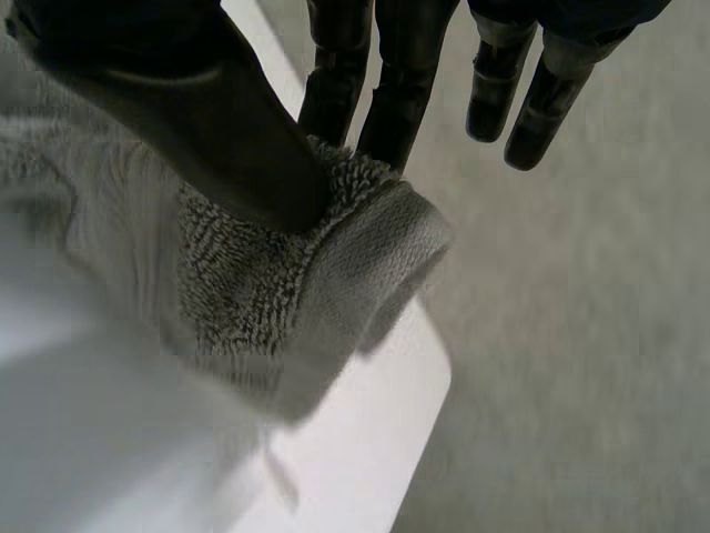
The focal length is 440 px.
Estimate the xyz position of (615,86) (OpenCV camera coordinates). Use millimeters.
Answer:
(322, -216, 529)

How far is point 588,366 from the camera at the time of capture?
60.4 cm

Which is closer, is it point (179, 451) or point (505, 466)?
point (179, 451)

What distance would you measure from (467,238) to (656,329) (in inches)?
10.53

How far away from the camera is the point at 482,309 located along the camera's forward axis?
0.646 meters

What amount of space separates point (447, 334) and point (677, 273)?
0.307m

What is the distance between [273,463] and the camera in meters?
0.304

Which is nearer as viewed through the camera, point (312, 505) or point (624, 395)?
point (312, 505)

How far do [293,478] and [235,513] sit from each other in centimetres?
5.8

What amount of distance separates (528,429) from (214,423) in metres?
0.537

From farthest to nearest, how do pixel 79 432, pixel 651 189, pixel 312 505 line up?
pixel 651 189 > pixel 312 505 > pixel 79 432

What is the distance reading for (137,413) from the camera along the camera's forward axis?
242mm

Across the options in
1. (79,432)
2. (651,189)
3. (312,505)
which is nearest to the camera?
(79,432)

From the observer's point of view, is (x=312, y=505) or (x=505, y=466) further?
(x=505, y=466)

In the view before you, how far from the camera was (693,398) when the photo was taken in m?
0.562

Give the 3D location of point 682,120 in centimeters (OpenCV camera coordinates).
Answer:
(39.0, -16.8, 51.0)

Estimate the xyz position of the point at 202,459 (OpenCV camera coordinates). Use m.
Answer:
(-0.089, 0.118, 0.261)

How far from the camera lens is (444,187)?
2.077ft

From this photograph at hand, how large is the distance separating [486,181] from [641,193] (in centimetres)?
18.9

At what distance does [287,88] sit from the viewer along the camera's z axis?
25.01 inches

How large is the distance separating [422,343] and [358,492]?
0.899 ft

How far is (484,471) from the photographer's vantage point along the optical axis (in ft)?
2.284

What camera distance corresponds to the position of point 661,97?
1.685ft
